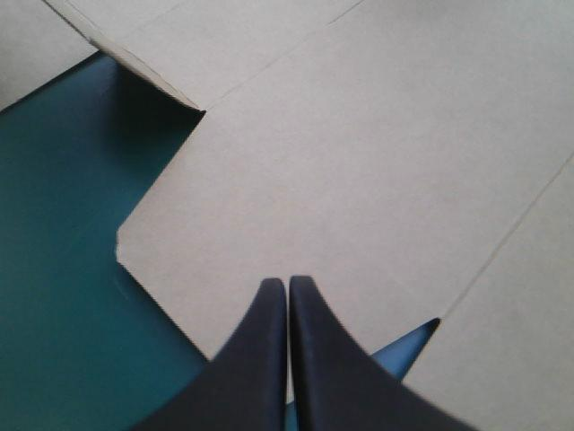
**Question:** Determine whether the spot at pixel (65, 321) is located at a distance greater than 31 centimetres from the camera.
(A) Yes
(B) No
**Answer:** B

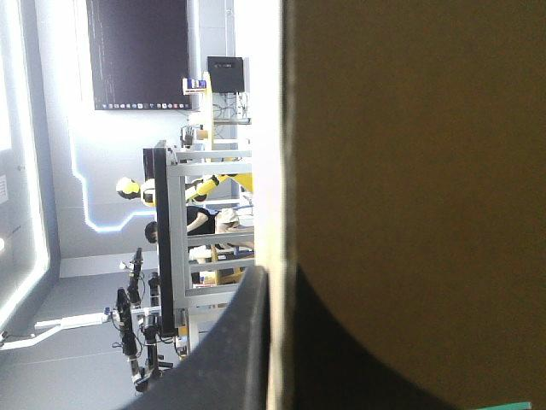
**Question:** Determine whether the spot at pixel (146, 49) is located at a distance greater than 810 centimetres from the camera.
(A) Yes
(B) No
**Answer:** B

